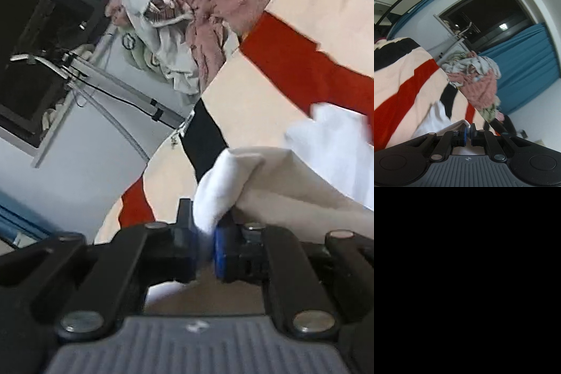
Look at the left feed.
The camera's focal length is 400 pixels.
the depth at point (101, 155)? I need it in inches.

75.7 inches.

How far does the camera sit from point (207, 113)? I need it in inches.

26.7 inches.

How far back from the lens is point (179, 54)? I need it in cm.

128.2 centimeters.

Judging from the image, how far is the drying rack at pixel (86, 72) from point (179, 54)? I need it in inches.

14.9 inches.

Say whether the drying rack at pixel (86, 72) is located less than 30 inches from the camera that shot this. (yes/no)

No.

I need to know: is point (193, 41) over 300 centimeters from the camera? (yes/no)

No.

